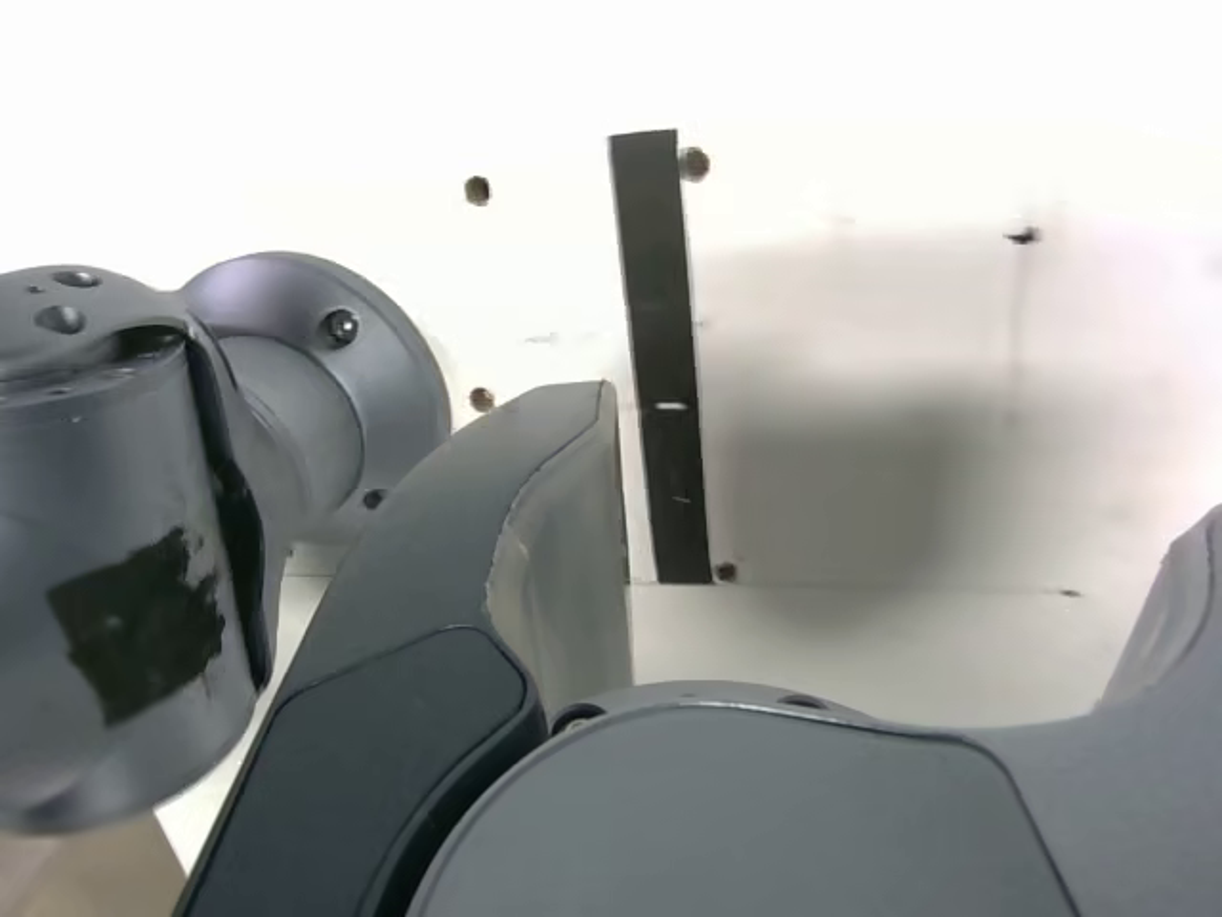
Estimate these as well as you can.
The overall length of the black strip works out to 5.9 in.
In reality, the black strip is 0.7 in wide.
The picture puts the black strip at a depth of 8.2 in.
